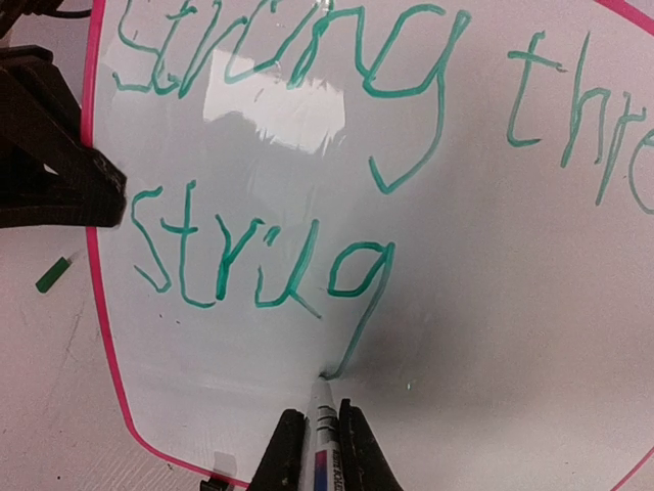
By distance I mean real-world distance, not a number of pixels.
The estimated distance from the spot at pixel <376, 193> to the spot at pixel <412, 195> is 11 millimeters.
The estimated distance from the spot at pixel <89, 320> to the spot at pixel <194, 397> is 176 millimeters.
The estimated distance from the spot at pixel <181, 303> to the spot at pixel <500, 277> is 122 millimeters.
